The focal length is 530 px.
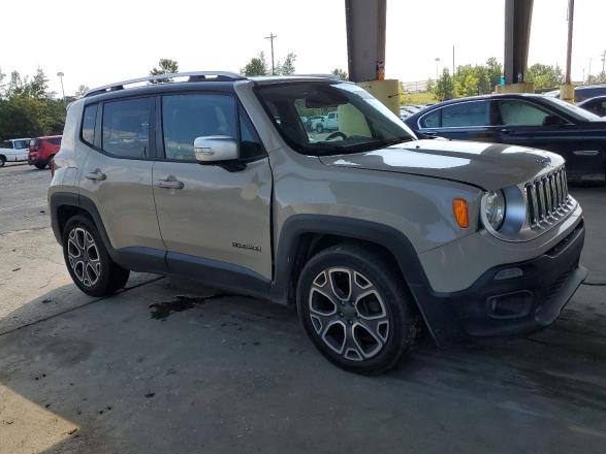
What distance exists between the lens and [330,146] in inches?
137

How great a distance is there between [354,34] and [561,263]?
9.58m

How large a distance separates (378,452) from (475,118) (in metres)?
7.35

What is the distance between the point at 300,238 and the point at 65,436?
170 cm

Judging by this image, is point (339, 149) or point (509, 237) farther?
point (339, 149)

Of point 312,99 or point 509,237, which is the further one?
point 312,99

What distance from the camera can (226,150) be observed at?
328 centimetres

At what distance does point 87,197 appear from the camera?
4.68 meters

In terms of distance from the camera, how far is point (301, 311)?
133 inches

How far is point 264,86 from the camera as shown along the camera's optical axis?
370 centimetres

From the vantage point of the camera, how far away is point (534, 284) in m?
2.72

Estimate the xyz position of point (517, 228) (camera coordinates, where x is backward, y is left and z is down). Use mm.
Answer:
(-2794, -1134, 8)

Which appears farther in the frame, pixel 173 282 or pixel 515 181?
pixel 173 282

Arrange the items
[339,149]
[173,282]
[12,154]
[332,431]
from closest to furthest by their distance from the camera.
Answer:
[332,431] < [339,149] < [173,282] < [12,154]

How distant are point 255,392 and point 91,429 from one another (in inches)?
35.9

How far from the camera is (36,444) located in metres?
2.82

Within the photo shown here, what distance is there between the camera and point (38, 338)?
13.8ft

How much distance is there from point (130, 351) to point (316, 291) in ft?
5.03

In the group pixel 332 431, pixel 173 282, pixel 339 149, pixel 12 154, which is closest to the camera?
pixel 332 431

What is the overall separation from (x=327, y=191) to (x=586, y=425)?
178 cm

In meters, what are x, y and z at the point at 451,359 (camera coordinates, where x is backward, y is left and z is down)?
(-3.37, -0.95, 0.84)

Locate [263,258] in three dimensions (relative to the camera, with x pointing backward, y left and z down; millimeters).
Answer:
(-3508, 260, 208)

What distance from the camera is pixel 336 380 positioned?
3.20 meters
